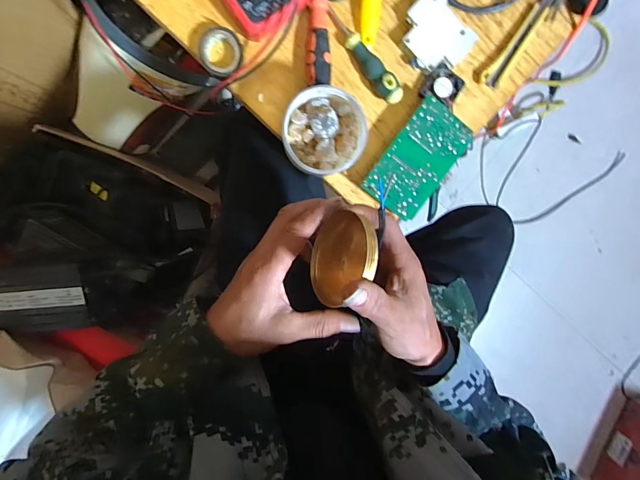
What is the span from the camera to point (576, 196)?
3.422 ft

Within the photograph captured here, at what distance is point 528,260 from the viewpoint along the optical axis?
1.134m

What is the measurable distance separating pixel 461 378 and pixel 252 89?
1.185 ft

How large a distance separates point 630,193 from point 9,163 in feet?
5.193

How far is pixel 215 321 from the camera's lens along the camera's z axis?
31.6cm

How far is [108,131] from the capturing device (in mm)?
722

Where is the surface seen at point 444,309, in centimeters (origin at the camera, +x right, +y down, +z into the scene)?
(19.2, 10.7, 55.7)

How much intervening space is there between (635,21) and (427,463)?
134.2 cm

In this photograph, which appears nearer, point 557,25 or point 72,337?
point 557,25

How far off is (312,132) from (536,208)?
35.56 inches

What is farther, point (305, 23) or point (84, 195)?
point (84, 195)

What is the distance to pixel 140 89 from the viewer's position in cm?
64.9

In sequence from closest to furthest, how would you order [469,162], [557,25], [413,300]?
1. [413,300]
2. [557,25]
3. [469,162]

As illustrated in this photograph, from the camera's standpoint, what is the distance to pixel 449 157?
397 millimetres

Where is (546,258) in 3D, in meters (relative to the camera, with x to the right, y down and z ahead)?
(0.701, 0.058, 1.119)

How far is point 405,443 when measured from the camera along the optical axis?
0.266 metres

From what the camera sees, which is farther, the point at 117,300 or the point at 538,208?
the point at 538,208

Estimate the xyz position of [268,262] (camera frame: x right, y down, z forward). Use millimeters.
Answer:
(-43, 19, 304)

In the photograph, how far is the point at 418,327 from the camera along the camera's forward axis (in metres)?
0.310

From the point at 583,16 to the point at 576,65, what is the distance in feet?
2.398

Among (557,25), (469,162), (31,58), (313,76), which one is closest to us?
(313,76)

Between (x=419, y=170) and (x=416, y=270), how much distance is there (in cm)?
13.3

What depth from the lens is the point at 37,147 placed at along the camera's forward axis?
684 mm
